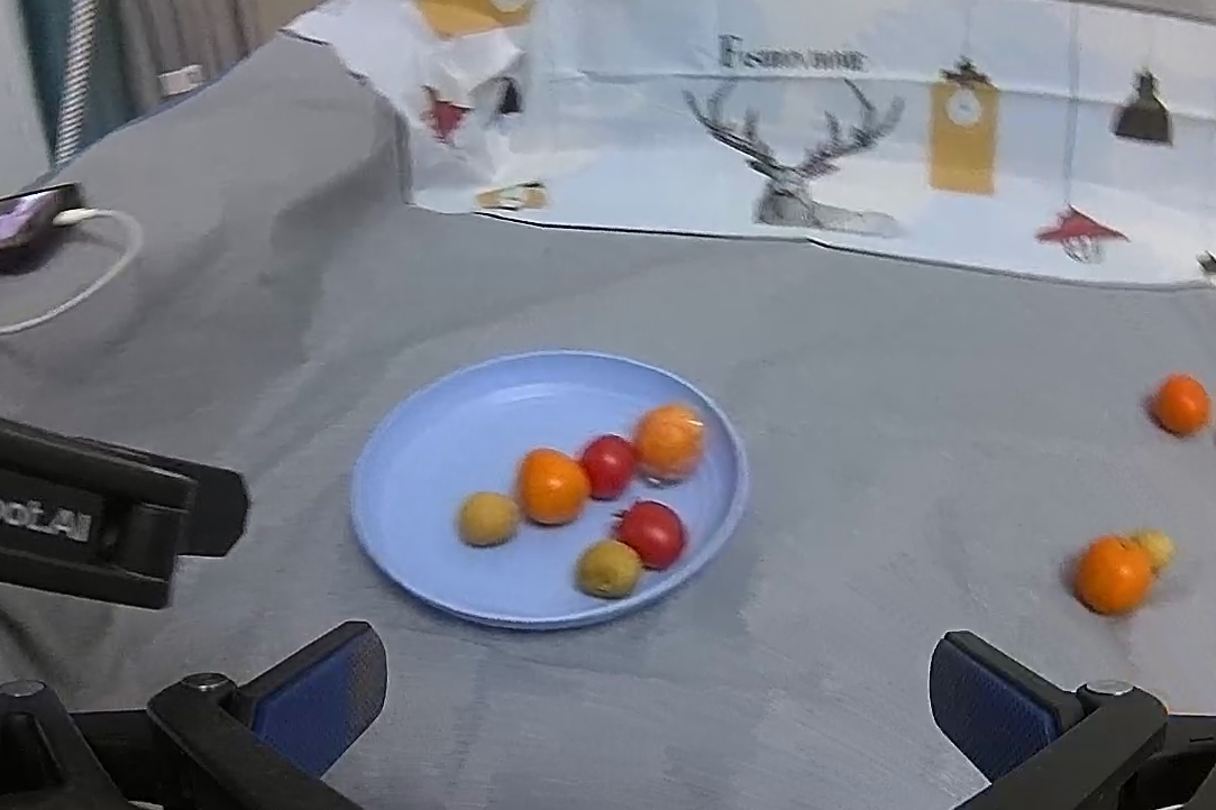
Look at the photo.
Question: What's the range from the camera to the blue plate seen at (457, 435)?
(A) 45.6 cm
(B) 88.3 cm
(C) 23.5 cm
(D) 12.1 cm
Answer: A

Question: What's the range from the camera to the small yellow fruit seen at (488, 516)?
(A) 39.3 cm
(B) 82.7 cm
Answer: A

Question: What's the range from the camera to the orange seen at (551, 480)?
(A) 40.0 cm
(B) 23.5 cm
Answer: A

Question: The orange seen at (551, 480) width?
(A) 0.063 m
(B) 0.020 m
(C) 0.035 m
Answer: C

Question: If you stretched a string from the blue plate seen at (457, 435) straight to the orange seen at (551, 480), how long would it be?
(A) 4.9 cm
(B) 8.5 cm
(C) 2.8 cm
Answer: B

